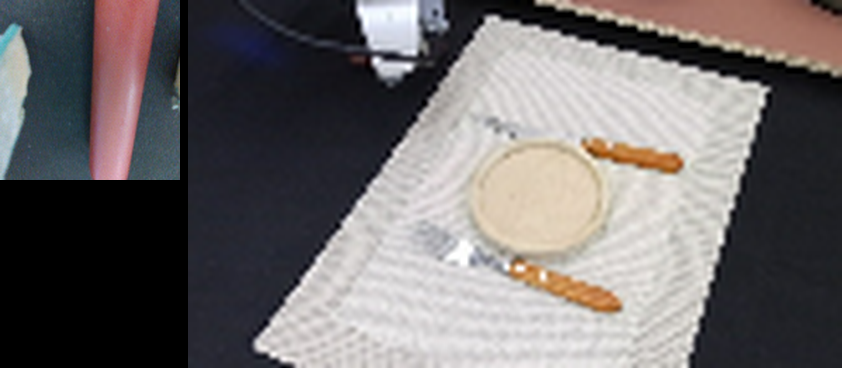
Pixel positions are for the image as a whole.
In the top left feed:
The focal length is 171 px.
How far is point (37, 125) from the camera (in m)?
0.103
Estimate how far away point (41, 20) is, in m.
0.078
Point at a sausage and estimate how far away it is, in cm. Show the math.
Pixel: (115, 84)
Opposite edges: (91, 88), (142, 90)
Span in pixels = √((142 - 91)² + (90 - 88)²) = 51 px
Real span ≈ 2.2 cm
Depth = focal length × real span / span in pixels = 171 × 2.2 / 51 = 7.4 cm
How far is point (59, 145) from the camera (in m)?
0.112
